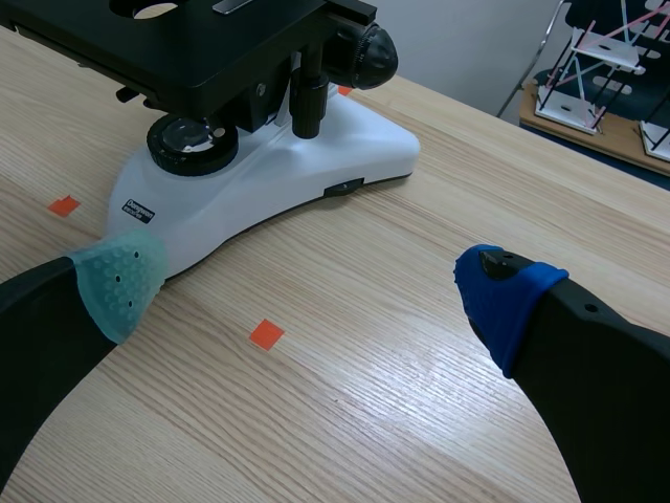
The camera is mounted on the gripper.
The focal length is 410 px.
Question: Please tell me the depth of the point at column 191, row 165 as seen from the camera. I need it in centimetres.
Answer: approximately 28.7 centimetres

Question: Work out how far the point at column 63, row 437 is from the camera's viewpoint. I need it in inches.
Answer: approximately 10.0 inches

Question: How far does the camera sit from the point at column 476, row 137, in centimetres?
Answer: approximately 47.5 centimetres

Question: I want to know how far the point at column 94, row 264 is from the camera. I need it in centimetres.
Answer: approximately 9.2 centimetres

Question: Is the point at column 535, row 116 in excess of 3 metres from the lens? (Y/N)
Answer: N

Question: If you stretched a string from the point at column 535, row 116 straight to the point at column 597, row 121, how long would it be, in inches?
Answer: approximately 6.5 inches

